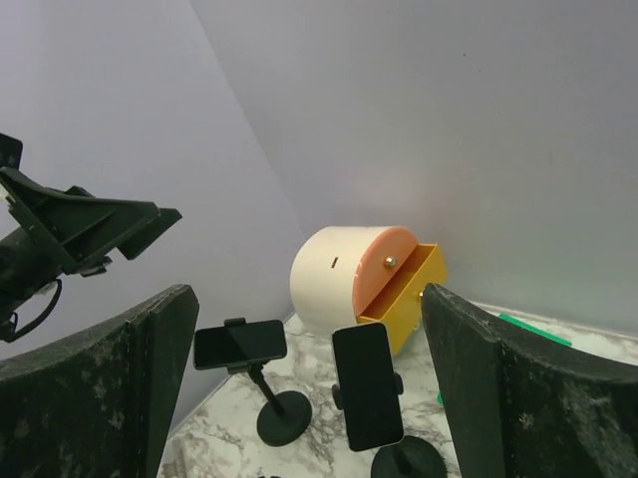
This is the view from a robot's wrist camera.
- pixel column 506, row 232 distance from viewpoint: 67.8 centimeters
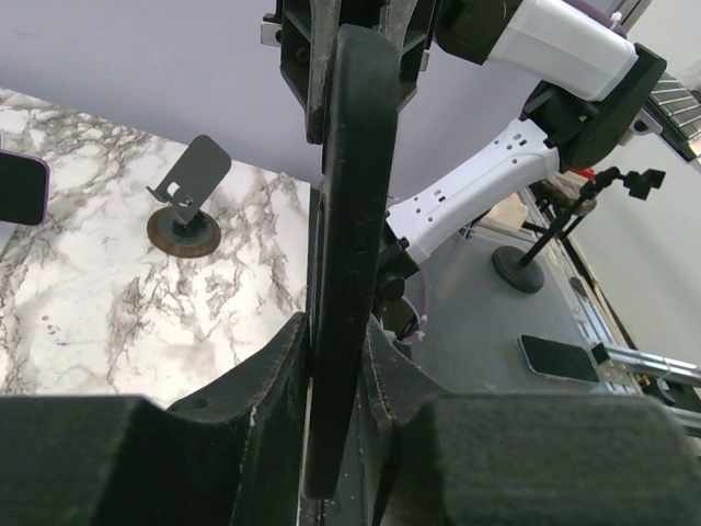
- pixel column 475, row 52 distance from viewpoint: 29.6 centimeters
